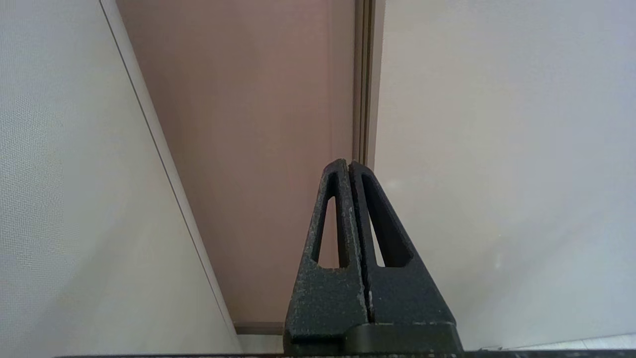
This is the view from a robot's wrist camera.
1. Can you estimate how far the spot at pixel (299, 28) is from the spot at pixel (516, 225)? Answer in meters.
0.46
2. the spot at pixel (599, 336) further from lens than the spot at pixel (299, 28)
yes
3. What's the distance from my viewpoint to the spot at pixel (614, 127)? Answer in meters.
0.43
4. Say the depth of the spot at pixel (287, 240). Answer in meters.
0.71
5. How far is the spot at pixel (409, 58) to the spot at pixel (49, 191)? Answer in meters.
0.38
